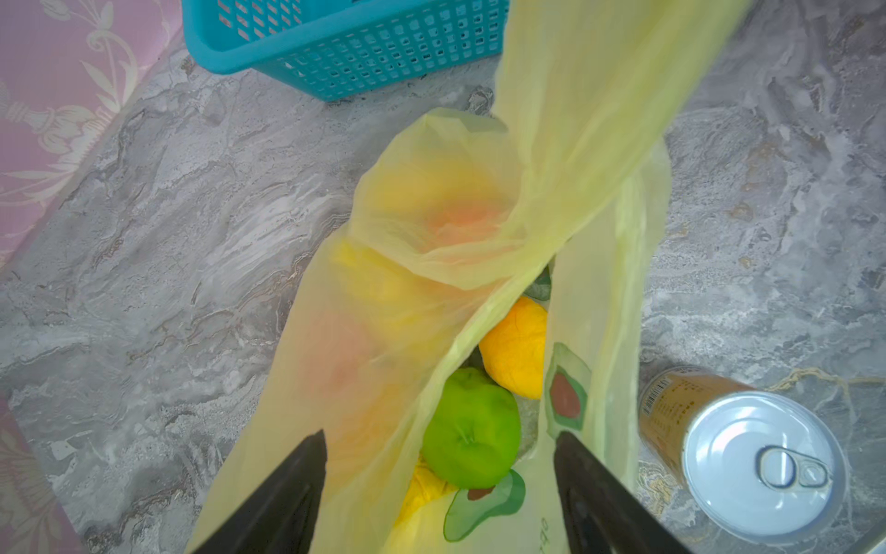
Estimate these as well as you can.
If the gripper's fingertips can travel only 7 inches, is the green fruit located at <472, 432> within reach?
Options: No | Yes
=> Yes
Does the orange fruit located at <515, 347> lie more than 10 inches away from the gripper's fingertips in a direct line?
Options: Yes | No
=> No
